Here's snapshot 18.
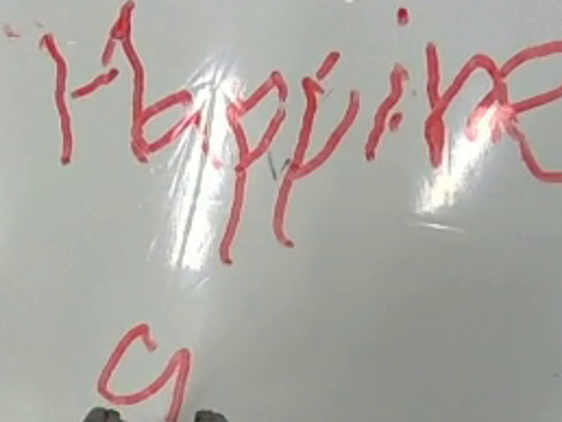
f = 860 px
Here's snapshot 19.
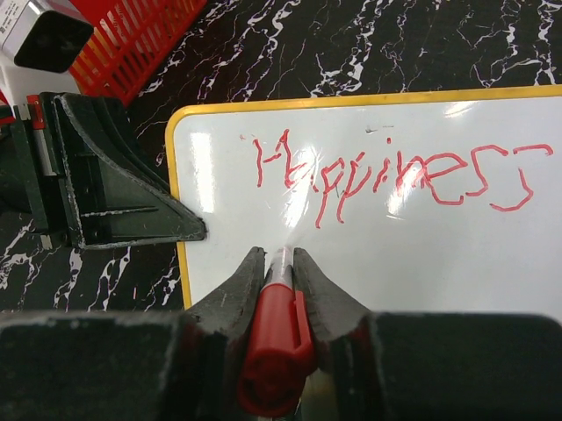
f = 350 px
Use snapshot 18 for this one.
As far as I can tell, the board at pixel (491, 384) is 0.203 m from the camera.
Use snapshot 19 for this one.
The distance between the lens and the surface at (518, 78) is 0.375 m.
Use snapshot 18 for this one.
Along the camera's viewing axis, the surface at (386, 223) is 0.197 m out.
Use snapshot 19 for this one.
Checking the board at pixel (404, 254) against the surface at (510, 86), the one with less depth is the board at pixel (404, 254).
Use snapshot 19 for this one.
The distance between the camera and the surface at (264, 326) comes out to 0.076 m.
